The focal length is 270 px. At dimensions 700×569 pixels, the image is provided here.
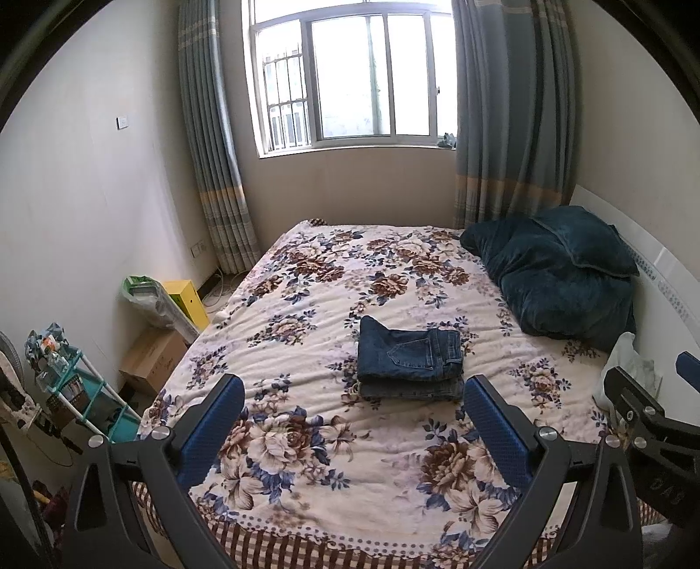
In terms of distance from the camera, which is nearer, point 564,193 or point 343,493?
point 343,493

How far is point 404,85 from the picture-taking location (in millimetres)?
1367

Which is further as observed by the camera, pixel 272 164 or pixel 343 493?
pixel 272 164

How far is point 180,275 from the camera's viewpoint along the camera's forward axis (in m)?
1.744

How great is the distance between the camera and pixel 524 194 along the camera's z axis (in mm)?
1455

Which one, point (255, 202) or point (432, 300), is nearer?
point (432, 300)

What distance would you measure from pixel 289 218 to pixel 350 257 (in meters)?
0.882

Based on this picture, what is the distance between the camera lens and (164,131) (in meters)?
1.281

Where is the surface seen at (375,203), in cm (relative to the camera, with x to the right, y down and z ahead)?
(15.4, -64.2, 178.1)

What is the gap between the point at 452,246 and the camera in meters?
1.368

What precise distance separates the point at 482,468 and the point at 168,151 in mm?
2393

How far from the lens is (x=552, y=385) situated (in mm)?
663

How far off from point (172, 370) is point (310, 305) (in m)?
1.045

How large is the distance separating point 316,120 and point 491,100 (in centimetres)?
118.8

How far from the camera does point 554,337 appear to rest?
81.4 centimetres

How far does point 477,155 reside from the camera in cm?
135.0

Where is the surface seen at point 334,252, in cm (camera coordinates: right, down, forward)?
(-9.8, -23.0, 140.3)

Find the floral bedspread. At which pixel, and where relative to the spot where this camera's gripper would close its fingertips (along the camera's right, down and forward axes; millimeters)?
(306, 307), offset (-188, 8, 935)
